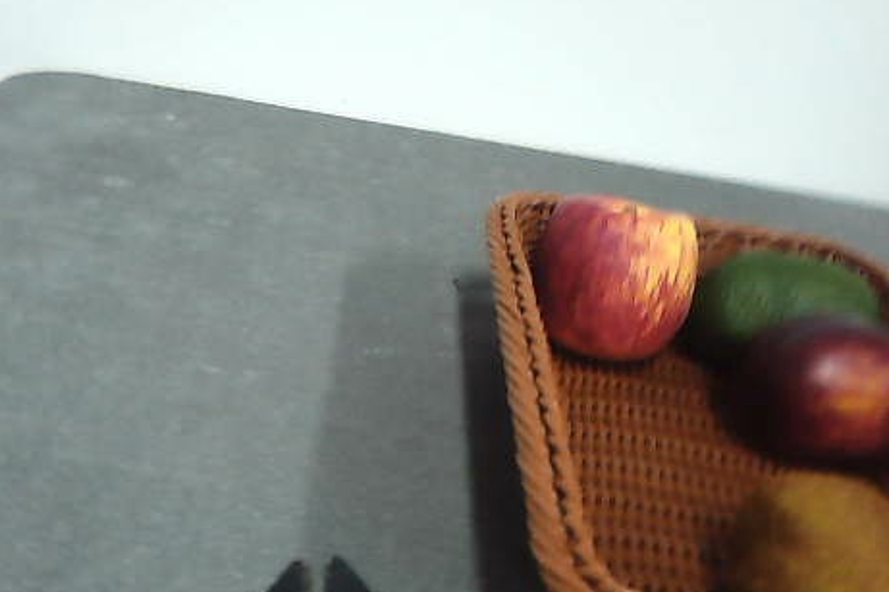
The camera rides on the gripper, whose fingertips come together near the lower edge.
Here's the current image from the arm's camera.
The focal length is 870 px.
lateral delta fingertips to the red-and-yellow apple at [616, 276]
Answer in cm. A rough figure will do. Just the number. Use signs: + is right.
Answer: 12
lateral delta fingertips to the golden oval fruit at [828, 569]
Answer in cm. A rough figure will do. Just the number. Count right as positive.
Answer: 14
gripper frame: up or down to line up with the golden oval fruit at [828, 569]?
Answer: down
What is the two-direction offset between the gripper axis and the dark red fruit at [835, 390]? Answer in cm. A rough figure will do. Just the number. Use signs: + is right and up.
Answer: 19, -5
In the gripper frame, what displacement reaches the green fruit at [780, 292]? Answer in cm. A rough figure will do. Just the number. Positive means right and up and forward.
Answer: 20, -3, 26
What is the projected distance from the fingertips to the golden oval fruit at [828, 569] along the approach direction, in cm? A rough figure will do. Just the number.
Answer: 10
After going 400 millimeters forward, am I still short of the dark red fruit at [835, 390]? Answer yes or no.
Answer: No.
